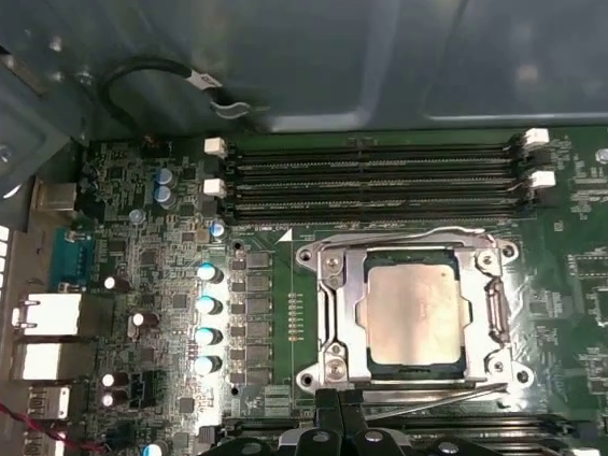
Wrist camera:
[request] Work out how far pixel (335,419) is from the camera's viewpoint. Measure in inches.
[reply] 5.1 inches
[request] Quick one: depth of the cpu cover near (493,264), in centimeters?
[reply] 18.9 centimeters
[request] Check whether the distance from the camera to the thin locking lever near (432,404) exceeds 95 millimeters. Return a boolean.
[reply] true
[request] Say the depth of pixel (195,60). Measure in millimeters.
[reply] 169 millimeters
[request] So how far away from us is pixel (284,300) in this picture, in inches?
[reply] 7.7 inches
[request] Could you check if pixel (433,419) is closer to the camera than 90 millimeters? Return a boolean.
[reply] false
